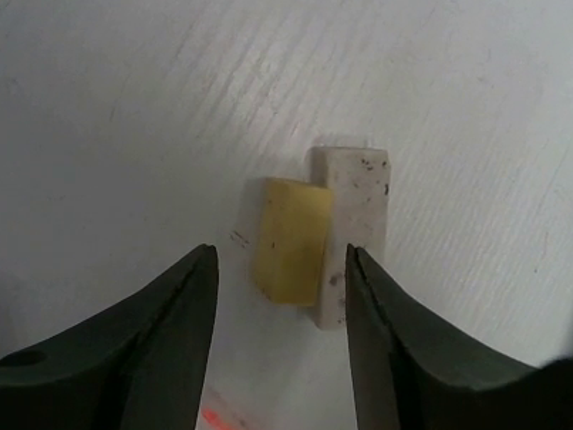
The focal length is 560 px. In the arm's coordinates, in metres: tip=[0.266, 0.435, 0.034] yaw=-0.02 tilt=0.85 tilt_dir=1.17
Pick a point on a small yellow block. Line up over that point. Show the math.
Small yellow block: pixel (297, 207)
Where the gripper would land: (275, 257)
Offset right in the image ≈ 0.006 m
Offset up in the image ≈ 0.014 m
Image right, in the arm's axes = (cos(yaw), sin(yaw)) = (cos(-0.02), sin(-0.02)) = (1.000, -0.020)
Image up, in the arm's axes = (-sin(yaw), cos(yaw)) = (0.020, 1.000)
Move = offset right × image right + offset up × image up = 0.006 × (1.000, -0.020) + 0.014 × (0.020, 1.000) = (0.006, 0.014) m
Target = tip + move = (0.266, 0.435) + (0.006, 0.014) = (0.272, 0.449) m
Length of the move = √(0.006² + 0.014²) = 0.015 m
Lined up before the move (within 0.02 m)? 0.015 < 0.02, so yes
